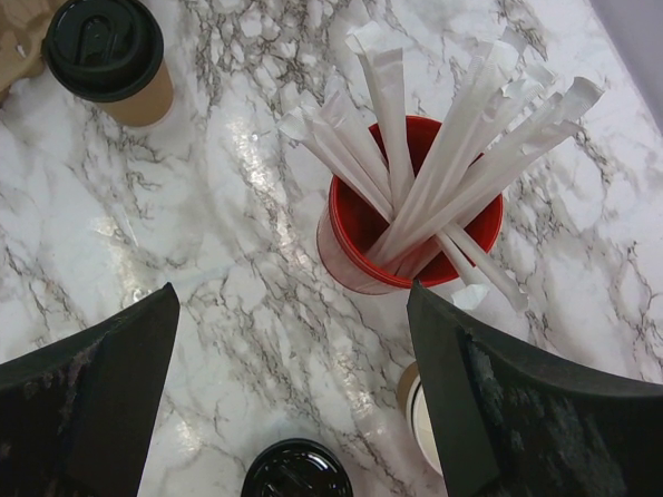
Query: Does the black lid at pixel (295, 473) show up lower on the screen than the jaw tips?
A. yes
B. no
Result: A
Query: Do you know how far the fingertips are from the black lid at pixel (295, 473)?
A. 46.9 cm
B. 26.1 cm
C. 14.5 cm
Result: B
